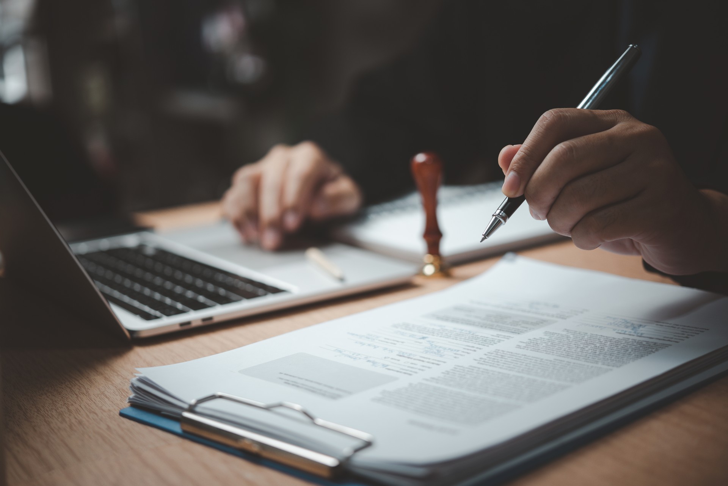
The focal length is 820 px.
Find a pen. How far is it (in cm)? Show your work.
Pixel: (585, 105)
Opposite edges: (480, 242), (636, 45)
Size in pixels = sqrt((636 - 480)^2 + (242 - 45)^2) = 251 px
Actual size: about 14.9 cm
Depth = focal length * actual size / size in pixels = 820 * 14.9 / 251 = 48.7 cm
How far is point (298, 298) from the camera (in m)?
0.566
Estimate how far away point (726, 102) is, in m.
0.620
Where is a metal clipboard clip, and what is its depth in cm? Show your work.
Pixel: (270, 443)
Opposite edges: (182, 417), (371, 444)
Size in pixels = sqrt((371 - 182)^2 + (444 - 417)^2) = 191 px
Actual size: about 8.8 cm
Depth = focal length * actual size / size in pixels = 820 * 8.8 / 191 = 37.8 cm
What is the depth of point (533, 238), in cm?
69.8
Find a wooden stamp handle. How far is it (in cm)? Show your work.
Pixel: (429, 195)
Opposite edges: (425, 152), (434, 254)
Size in pixels = sqrt((434 - 425)^2 + (254 - 152)^2) = 102 px
Actual size: about 8.1 cm
Depth = focal length * actual size / size in pixels = 820 * 8.1 / 102 = 65.1 cm
